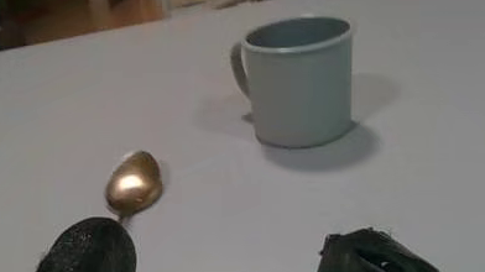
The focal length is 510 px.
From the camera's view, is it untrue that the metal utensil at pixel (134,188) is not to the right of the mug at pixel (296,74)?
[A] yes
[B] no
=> [B] no
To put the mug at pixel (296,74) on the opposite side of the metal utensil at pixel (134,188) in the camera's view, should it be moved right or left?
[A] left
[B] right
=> [A] left
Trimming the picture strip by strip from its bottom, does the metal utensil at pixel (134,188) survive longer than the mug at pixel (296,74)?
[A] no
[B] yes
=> [A] no
